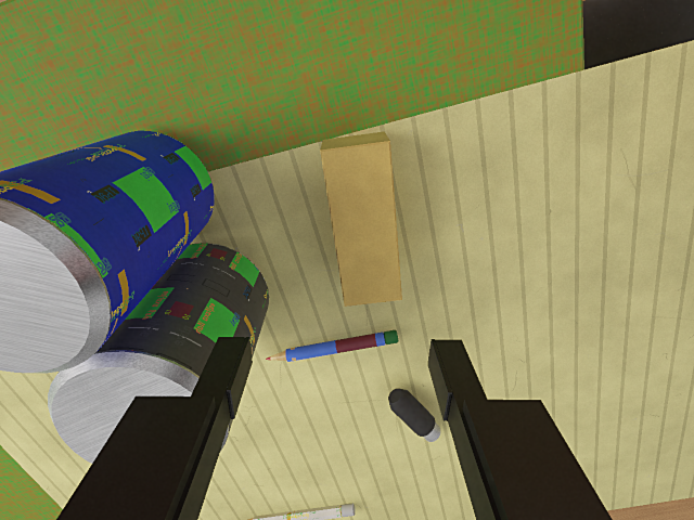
**Question:** Straight-line distance, the block located at x=363, y=217 to the pen located at x=337, y=347?
1: 10.8 cm 2: 6.2 cm
**Answer:** 1

**Question:** Check: the block located at x=363, y=217 nearer than 50 cm to camera?
1: Yes 2: No
**Answer:** 1

**Question:** Report the depth value at the plug located at x=413, y=414.
1: 28.7 cm 2: 7.1 cm 3: 3.5 cm 4: 14.3 cm
**Answer:** 1

**Question:** Calculate the distance from the plug located at x=413, y=414 to the can located at x=161, y=343.
1: 19.8 cm 2: 13.1 cm
**Answer:** 1

**Question:** Looking from the camera, how much further away is the pen located at x=337, y=347 than the can located at x=161, y=343?
1: 11.5 cm 2: 7.3 cm
**Answer:** 1

**Question:** I need to know: is the point at x=296, y=10 nearer the camera than the pencil located at x=312, y=514 is?
1: No 2: Yes
**Answer:** 2

**Question:** Please compute the straight-line distance between the point at x=400, y=172 and the point at x=296, y=10.
1: 21.2 cm 2: 9.7 cm
**Answer:** 2

